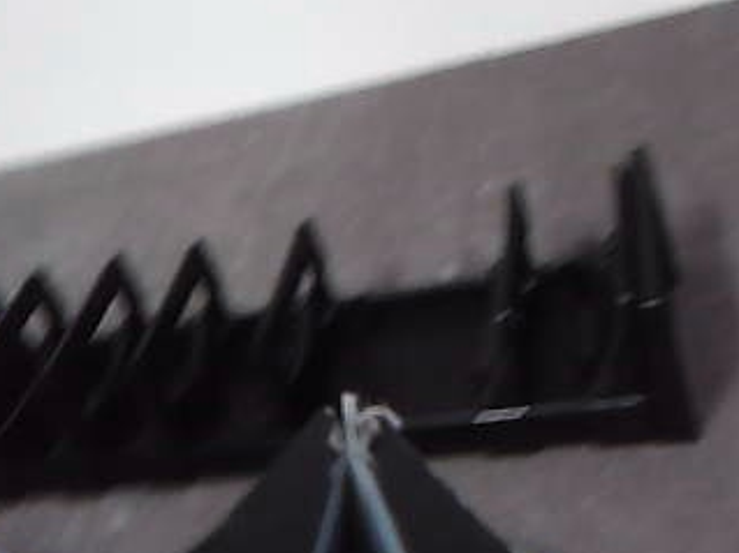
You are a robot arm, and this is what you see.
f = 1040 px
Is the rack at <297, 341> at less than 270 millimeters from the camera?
no
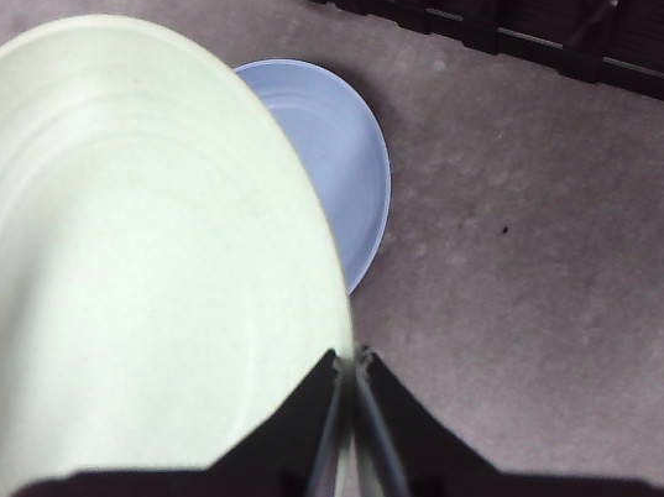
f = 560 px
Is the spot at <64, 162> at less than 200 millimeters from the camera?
yes
